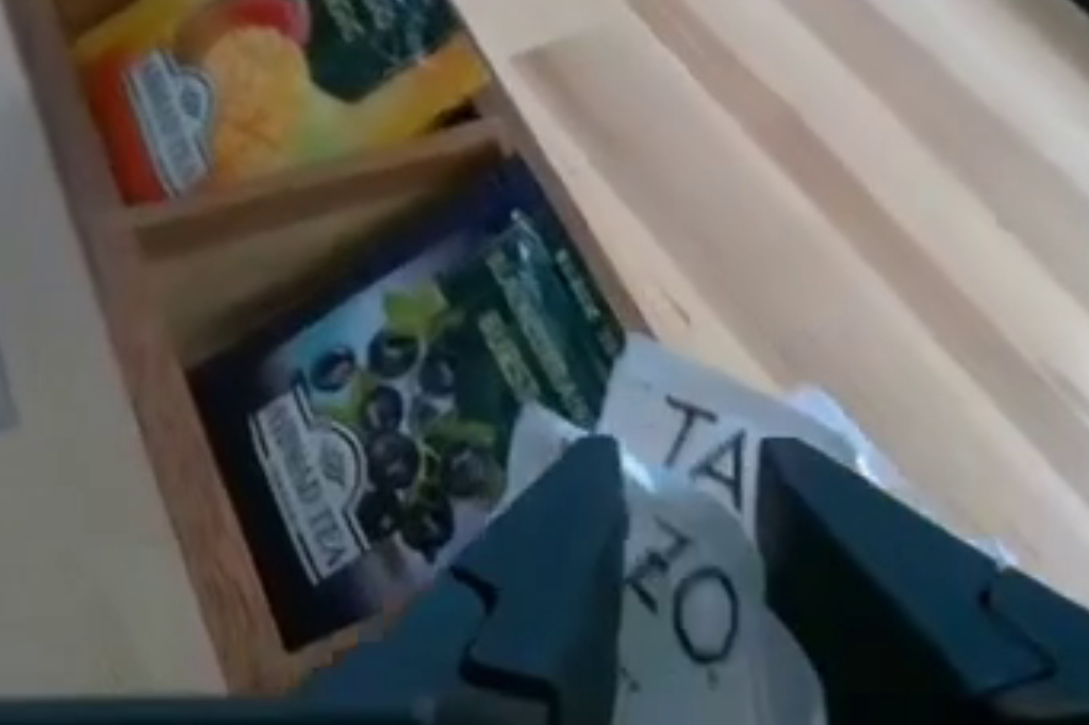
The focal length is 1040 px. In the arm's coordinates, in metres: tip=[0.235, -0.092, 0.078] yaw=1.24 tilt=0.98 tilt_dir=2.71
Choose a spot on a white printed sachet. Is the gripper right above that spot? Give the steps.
White printed sachet: pixel (700, 560)
Going straight down, the gripper lands at: (709, 474)
Offset right in the picture ~ -0.003 m
Offset up in the picture ~ -0.012 m
Picture right, in the arm's axes = (cos(yaw), sin(yaw)) = (cos(1.24), sin(1.24)) = (0.325, 0.946)
Picture up, in the arm's axes = (-sin(yaw), cos(yaw)) = (-0.946, 0.325)
Move = offset right * picture right + offset up * picture up = -0.003 * (0.325, 0.946) + (-0.012) * (-0.946, 0.325) = (0.010, -0.007) m
Target = tip + move = (0.235, -0.092) + (0.010, -0.007) = (0.245, -0.099) m
Length of the move = sqrt(0.010**2 + (-0.007)**2) = 0.012 m
Lined up (within 0.02 m)? 0.012 < 0.02, so yes
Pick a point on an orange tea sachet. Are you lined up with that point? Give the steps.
Orange tea sachet: pixel (253, 43)
Going straight down, the gripper lands at: (709, 474)
Offset right in the picture ~ -0.074 m
Offset up in the picture ~ 0.108 m
Picture right, in the arm's axes = (cos(yaw), sin(yaw)) = (cos(1.24), sin(1.24)) = (0.325, 0.946)
Picture up, in the arm's axes = (-sin(yaw), cos(yaw)) = (-0.946, 0.325)
Move = offset right * picture right + offset up * picture up = -0.074 * (0.325, 0.946) + 0.108 * (-0.946, 0.325) = (-0.126, -0.035) m
Target = tip + move = (0.235, -0.092) + (-0.126, -0.035) = (0.109, -0.127) m
Length of the move = sqrt((-0.126)**2 + (-0.035)**2) = 0.131 m
Lined up (within 0.02 m)? 0.131 >= 0.02, so no
